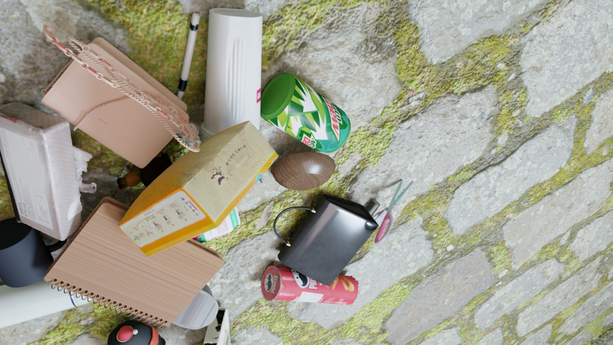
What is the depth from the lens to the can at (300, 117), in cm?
72.1
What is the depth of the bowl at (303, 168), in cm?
78.8
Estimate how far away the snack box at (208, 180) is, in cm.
59.0
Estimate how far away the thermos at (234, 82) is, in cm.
64.2
